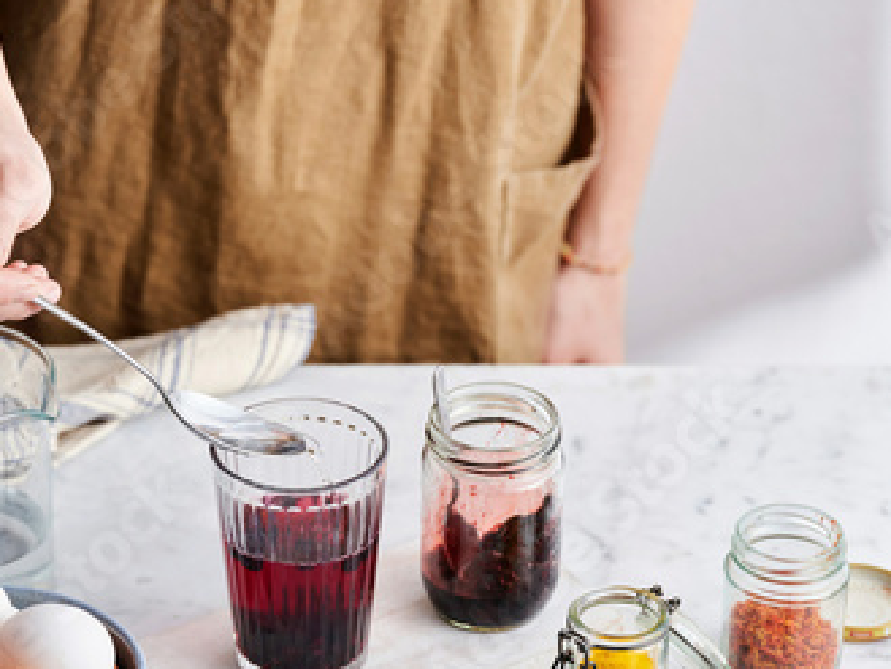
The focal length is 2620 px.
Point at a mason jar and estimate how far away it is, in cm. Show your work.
Pixel: (491, 505)
Edges: (486, 629), (496, 383)
Span in the image = sqrt((496 - 486)^2 + (629 - 383)^2) = 246 px
Actual span ≈ 11.7 cm
Depth = focal length * actual span / span in the image = 2620 * 11.7 / 246 = 124.6 cm
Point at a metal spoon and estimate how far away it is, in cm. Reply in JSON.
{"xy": [180, 399], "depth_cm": 127.1}
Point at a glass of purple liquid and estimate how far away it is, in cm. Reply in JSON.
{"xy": [304, 545], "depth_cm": 119.8}
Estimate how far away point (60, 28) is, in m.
1.540
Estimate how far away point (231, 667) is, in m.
1.232
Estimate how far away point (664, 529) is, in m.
1.348
